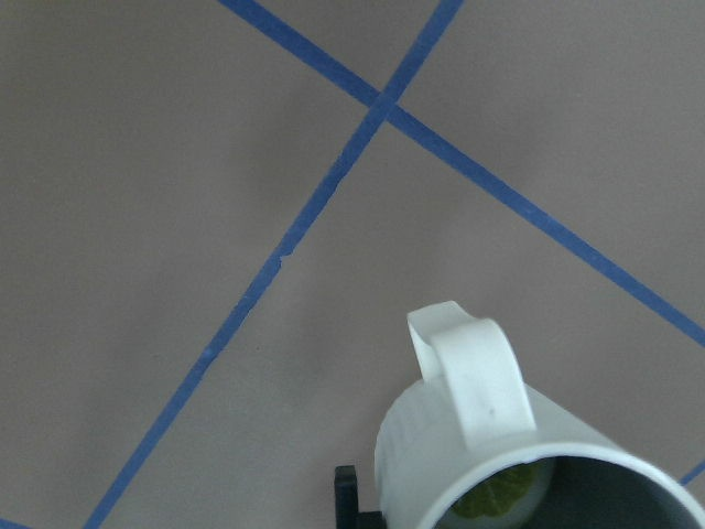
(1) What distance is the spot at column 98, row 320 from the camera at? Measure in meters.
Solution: 0.303 m
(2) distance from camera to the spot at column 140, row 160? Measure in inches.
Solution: 10.5 in
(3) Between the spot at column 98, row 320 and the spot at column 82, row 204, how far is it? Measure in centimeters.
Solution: 7.2 cm
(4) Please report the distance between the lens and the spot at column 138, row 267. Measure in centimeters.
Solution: 29.2 cm
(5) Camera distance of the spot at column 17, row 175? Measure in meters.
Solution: 0.263 m
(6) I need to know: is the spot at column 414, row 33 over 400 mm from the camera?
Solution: no
